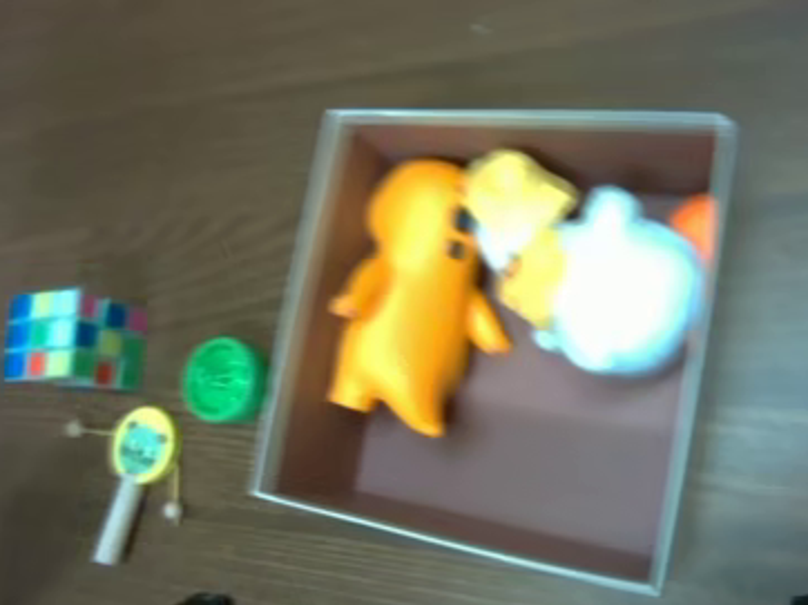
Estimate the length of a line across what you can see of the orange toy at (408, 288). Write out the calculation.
Physical size ≈ 7.9 cm
Edge pixels: (356, 269), (498, 323)
Size in pixels = √((498 − 356)² + (323 − 269)²) = 152 px
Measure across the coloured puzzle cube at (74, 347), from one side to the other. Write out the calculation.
Physical size ≈ 6.1 cm
Edge pixels: (71, 385), (79, 288)
Size in pixels = √((79 − 71)² + (385 − 288)²) = 97 px
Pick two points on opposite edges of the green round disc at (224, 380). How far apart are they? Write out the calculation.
Physical size ≈ 5.1 cm
Edge pixels: (224, 338), (224, 423)
Size in pixels = 423 − 338 = 85 px
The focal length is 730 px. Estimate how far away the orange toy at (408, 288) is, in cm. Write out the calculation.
Depth = focal length × physical size ÷ size in pixels = 730 × 7.9 ÷ 152 = 37.9 cm
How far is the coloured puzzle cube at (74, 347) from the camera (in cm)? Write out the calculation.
Depth = focal length × physical size ÷ size in pixels = 730 × 6.1 ÷ 97 = 45.9 cm
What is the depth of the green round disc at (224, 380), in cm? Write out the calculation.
Depth = focal length × physical size ÷ size in pixels = 730 × 5.1 ÷ 85 = 43.8 cm
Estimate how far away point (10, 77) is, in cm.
58.2
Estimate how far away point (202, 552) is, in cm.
45.2
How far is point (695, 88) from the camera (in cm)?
38.9
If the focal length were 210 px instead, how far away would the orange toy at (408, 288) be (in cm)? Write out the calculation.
Depth = focal length × physical size ÷ size in pixels = 210 × 7.9 ÷ 152 = 10.9 cm
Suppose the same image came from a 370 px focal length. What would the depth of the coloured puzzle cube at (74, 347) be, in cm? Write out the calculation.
Depth = focal length × physical size ÷ size in pixels = 370 × 6.1 ÷ 97 = 23.3 cm
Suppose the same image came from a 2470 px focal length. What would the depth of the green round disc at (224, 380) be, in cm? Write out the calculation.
Depth = focal length × physical size ÷ size in pixels = 2470 × 5.1 ÷ 85 = 148.2 cm
